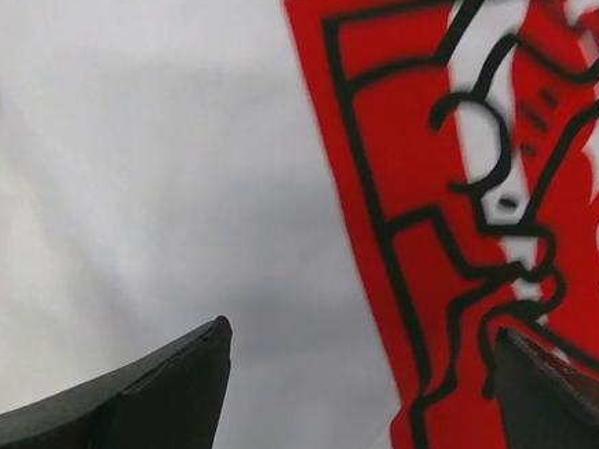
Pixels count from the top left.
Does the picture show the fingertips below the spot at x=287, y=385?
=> no
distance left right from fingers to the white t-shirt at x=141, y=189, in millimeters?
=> left: 77 mm
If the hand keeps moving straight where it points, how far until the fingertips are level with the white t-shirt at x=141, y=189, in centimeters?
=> 5.6 cm
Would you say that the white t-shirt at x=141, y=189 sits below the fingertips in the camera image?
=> no
